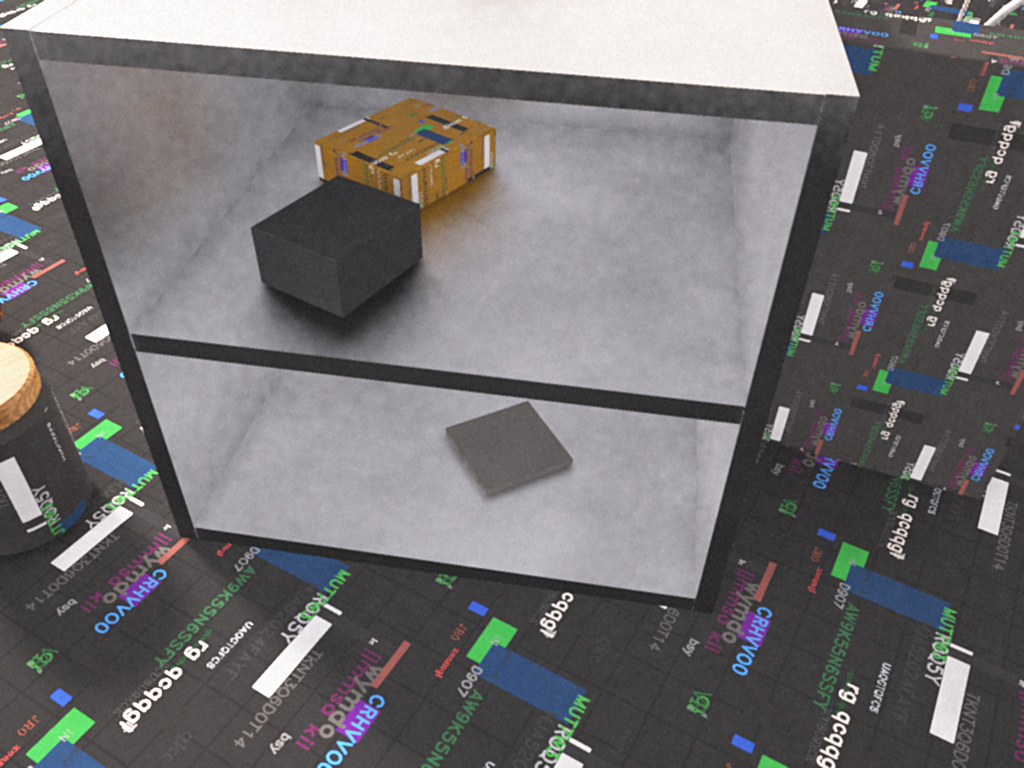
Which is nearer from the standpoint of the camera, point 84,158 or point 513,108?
point 84,158

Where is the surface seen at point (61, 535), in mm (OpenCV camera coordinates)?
(-275, 93, 543)

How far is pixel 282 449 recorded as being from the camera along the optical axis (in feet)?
1.92

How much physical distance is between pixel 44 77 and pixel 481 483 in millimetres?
323

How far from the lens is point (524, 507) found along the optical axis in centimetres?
55.2

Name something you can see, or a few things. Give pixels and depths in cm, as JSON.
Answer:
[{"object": "box", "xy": [338, 244], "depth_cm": 43.9}]

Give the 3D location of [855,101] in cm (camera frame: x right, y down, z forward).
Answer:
(11.9, -9.8, 30.9)

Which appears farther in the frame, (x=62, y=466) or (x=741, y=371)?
(x=62, y=466)

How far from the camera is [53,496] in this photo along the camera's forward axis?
52.1cm

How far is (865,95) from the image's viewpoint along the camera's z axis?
454 mm

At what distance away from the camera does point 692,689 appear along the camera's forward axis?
1.553ft

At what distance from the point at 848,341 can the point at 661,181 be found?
0.15 metres

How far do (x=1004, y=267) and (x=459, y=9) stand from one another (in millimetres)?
322

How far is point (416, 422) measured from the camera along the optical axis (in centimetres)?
60.8

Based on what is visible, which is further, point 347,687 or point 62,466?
point 62,466

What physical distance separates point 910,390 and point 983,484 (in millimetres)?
85

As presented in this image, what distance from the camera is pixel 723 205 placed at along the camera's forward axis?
0.55m

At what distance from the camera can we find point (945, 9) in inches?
51.49
